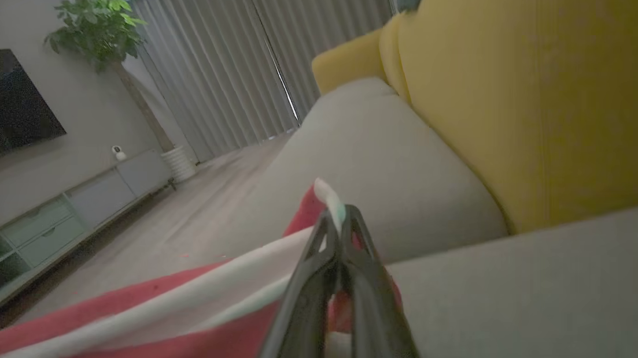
If you measured straight from the potted plant at 93,25 to the surface at 584,203 with a ruler, what would you get (m)? A rough figure will do. Answer in a sentence. The estimated distance from the surface at 584,203 to the potted plant at 93,25 is 3.7m.
How far is the low cabinet at 53,215 away from the surface at 504,73 (m)? A rough figure will do. Answer in a sentence. The real-world distance between the low cabinet at 53,215 and the surface at 504,73 is approximately 2.6m.
What is the direct line distance between the surface at 307,94 and the surface at 92,269 (m)? A rough figure will do. Answer in a sentence. As the crow flies, the surface at 307,94 to the surface at 92,269 is 2.7m.
Give me the depth of the surface at 421,33. Report lengths in m. A rough figure will do. Answer in a sentence. In this image, the depth of the surface at 421,33 is roughly 0.7m.
Guess how far the low cabinet at 53,215 is from the lens. Report lengths in m. A rough figure will do. Answer in a sentence. From the look of it, the low cabinet at 53,215 is 1.9m from the camera.
